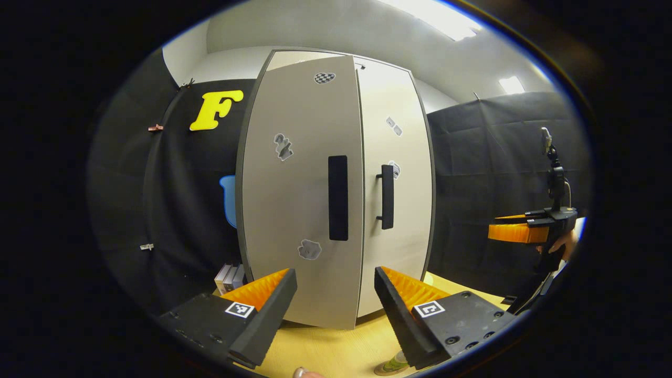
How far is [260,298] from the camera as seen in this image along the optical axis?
0.279 feet

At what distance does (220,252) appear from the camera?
2.127ft

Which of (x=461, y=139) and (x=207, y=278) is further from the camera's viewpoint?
(x=461, y=139)

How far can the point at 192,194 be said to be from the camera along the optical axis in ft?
1.966

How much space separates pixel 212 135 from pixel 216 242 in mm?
615

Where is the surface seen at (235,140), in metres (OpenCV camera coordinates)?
(-0.498, -0.292, 0.699)

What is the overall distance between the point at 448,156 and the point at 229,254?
4.322ft

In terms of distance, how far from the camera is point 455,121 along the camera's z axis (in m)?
0.716

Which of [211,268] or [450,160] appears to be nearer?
[211,268]

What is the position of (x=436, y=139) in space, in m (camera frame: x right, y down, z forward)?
(0.601, -0.354, 0.824)

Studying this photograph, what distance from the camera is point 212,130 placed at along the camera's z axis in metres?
0.642

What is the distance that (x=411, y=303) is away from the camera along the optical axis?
75 mm

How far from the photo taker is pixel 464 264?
635 mm

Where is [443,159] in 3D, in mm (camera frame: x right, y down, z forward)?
(617, -206, 797)

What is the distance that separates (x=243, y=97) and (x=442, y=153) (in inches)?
47.12

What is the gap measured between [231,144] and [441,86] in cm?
226.5

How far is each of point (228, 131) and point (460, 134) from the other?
4.127ft

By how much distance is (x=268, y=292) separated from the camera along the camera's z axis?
97 mm

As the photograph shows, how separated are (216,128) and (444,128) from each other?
1.273m

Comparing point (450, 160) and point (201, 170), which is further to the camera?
point (450, 160)

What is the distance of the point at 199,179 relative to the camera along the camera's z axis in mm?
617
